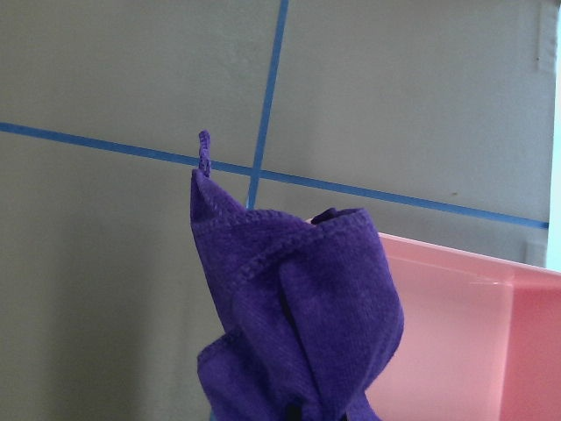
Q1. Is it pixel (213,381) or pixel (339,76) that's closer to the camera? Answer in JSON.
A1. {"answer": "pixel (213,381)"}

Q2. Guess how far pixel (385,184) is from the lens. Give it in metres. Answer in JSON.
A2. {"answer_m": 0.511}

Q3. Which of pixel (70,255) and pixel (395,157) is at the front, depth-wise? Answer in JSON.
A3. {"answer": "pixel (70,255)"}

Q4. Camera distance of pixel (171,188) (metres)? Answer in JSON.
A4. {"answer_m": 0.465}

Q5. How far off is pixel (536,27) from whoever took this picture (metres)? Answer in JSON.
A5. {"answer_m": 0.577}

